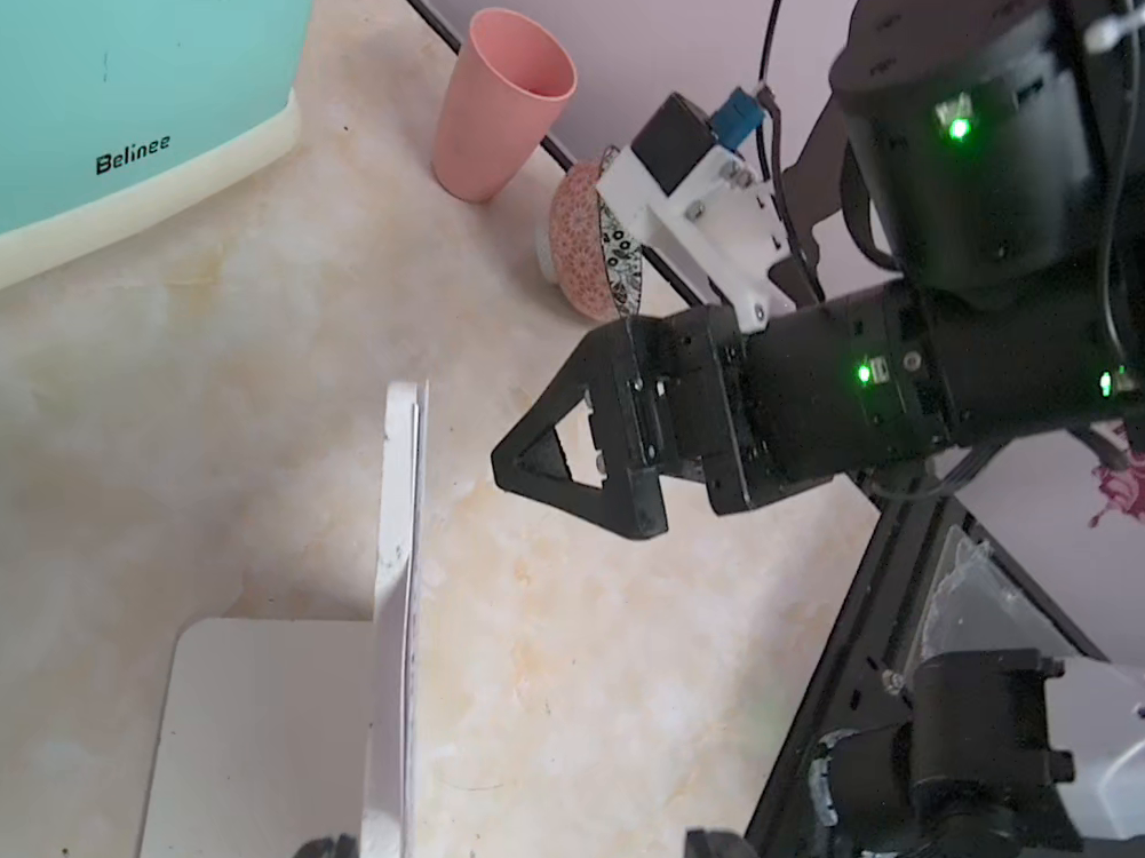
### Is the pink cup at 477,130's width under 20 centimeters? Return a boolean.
True

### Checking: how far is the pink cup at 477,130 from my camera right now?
52.2 centimeters

